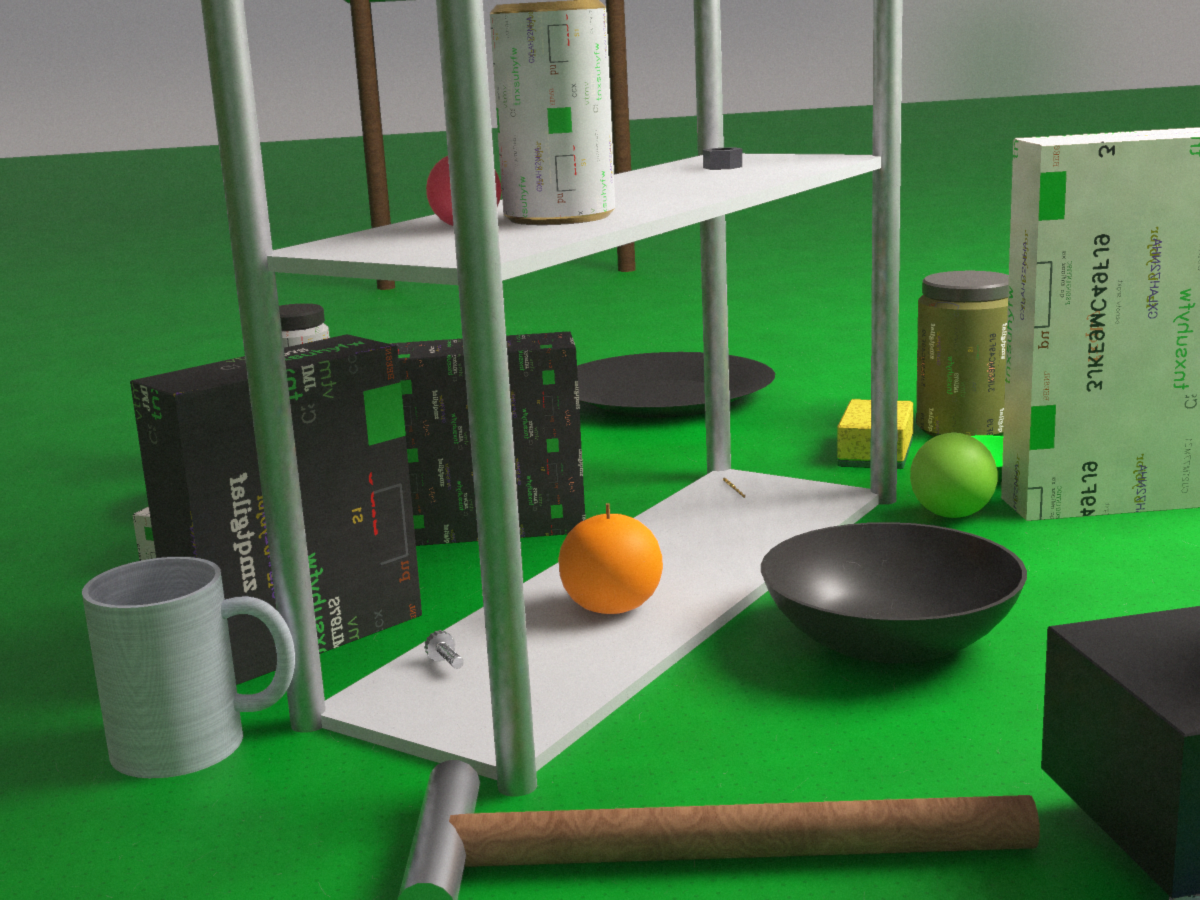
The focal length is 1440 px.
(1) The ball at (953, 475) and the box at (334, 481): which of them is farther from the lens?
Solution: The ball.
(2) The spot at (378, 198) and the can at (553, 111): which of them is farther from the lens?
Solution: The spot at (378, 198).
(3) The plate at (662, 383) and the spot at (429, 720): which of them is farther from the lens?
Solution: The plate at (662, 383).
